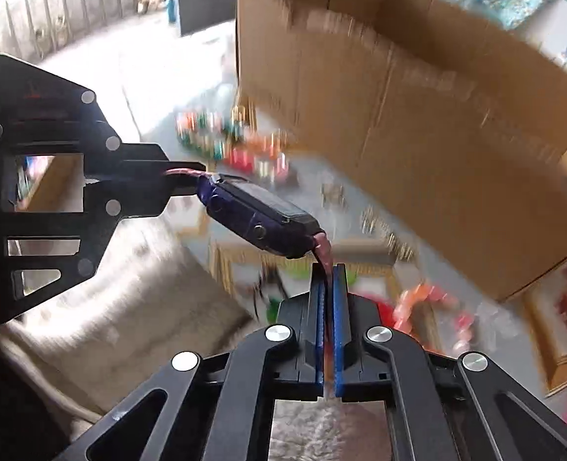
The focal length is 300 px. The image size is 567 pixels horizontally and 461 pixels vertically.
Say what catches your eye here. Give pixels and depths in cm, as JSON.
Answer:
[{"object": "white fleece blanket", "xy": [127, 286], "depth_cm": 19.5}, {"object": "patterned counter", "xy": [364, 231], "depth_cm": 20.2}, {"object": "watch", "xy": [258, 215], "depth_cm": 11.1}, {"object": "long cardboard box", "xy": [423, 132], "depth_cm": 14.6}]

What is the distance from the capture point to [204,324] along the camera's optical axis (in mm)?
212

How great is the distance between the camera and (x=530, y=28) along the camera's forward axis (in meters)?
1.142

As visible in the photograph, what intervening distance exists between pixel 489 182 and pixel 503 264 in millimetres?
58

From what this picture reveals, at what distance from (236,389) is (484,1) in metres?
2.350

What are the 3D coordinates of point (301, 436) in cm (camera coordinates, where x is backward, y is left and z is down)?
(-14.5, -0.5, 11.8)

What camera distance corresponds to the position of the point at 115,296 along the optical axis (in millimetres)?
192

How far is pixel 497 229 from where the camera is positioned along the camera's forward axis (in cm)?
14.0

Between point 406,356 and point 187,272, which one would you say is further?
point 187,272

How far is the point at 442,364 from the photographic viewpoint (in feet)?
0.225

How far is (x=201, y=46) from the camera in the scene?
0.354m

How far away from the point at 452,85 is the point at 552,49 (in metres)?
2.225

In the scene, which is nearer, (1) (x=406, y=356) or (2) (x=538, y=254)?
(1) (x=406, y=356)

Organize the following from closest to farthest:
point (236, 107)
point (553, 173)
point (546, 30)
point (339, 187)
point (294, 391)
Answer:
point (294, 391) < point (553, 173) < point (339, 187) < point (236, 107) < point (546, 30)

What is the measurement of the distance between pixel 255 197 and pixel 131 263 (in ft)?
0.463

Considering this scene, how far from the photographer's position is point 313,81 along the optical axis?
0.195 m

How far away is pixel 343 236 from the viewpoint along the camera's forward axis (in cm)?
20.0

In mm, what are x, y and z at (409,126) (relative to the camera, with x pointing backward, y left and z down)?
(-152, -70, -58)
